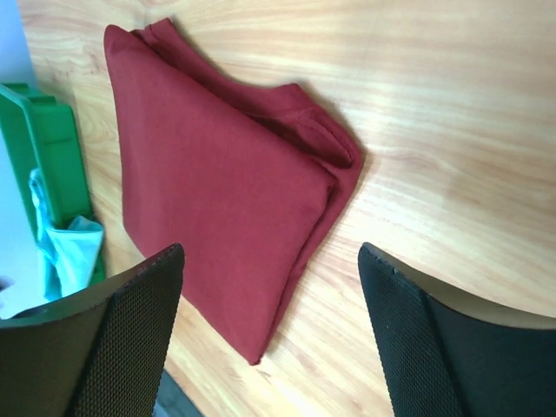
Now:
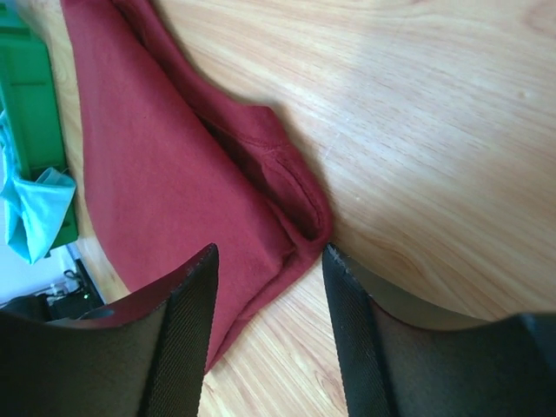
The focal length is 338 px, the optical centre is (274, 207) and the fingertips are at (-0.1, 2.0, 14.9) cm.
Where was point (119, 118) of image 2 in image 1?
[166, 130]
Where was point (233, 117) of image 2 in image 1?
[267, 101]
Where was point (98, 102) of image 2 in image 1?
[141, 124]
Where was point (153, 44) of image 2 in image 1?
[187, 68]
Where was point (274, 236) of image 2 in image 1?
[316, 177]
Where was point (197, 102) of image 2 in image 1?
[235, 100]
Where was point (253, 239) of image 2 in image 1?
[298, 190]
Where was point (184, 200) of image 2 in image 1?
[232, 181]
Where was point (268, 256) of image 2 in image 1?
[313, 199]
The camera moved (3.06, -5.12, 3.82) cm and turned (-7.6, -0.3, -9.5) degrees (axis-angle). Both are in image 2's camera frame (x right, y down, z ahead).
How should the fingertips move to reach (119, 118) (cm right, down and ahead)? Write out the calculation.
Same point in image 1: (166, 130)
Lens distortion: small
With the camera's turn undone = (166, 130) rotated by (7.6, 0.3, 9.5) degrees = (182, 64)
Parallax in x = 182 - 119 = 63 px
Pixels from centre = 182 - 274 = -92 px
Depth = (focal length * move right - pixels from centre * move ahead) / parallax = (338 * 3.06 - (-92) * 3.82) / 63 = (1034.28 - (-351.44)) / 63 = 1385.72 / 63 = 22.0 cm
Right of the camera = (x - centre x) * depth / focal length = (119 - 274) * 22.0 / 338 = -10.1 cm
Down from the camera = (y - centre y) * depth / focal length = (118 - 207) * 22.0 / 338 = -5.8 cm
Offset = (right, down, depth) - fingertips = (-10.1, -5.8, 22.0) - (-0.1, 2.0, 14.9) = (-10.0, -7.8, 7.1) cm
Would closing now pinch that exact spot? no
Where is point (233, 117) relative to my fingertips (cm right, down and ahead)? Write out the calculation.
Same point in image 1: (267, 101)
Lens distortion: small
With the camera's turn undone = (267, 101) rotated by (7.6, 0.3, 9.5) degrees = (291, 50)
Parallax in y = 50 - 117 = -67 px
Pixels from centre = 50 - 207 = -157 px
Depth = (focal length * move down - pixels from centre * move ahead) / parallax = (338 * (-5.12) - (-157) * 3.82) / (-67) = (-1730.56 - (-599.74)) / (-67) = -1130.82 / (-67) = 16.9 cm
Right of the camera = (x - centre x) * depth / focal length = (233 - 274) * 16.9 / 338 = -2.0 cm
Down from the camera = (y - centre y) * depth / focal length = (117 - 207) * 16.9 / 338 = -4.5 cm
Offset = (right, down, depth) - fingertips = (-2.0, -4.5, 16.9) - (-0.1, 2.0, 14.9) = (-1.9, -6.5, 2.0) cm
Would closing now pinch that exact spot? no
